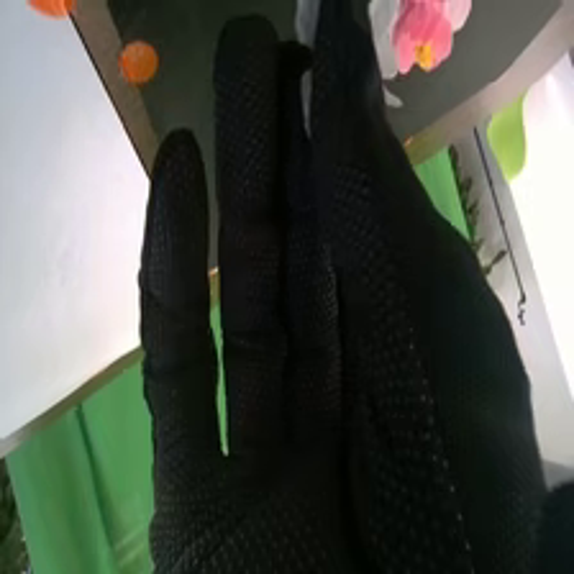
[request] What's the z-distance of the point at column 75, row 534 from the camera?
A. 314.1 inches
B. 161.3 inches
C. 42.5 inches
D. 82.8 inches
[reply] C
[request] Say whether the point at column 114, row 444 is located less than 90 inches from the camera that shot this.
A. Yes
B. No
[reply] A
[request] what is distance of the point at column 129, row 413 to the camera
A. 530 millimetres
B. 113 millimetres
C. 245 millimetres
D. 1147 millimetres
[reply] D
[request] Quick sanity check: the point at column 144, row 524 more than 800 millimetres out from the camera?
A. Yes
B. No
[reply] A
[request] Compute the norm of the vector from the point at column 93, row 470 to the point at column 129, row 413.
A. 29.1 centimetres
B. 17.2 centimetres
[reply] B
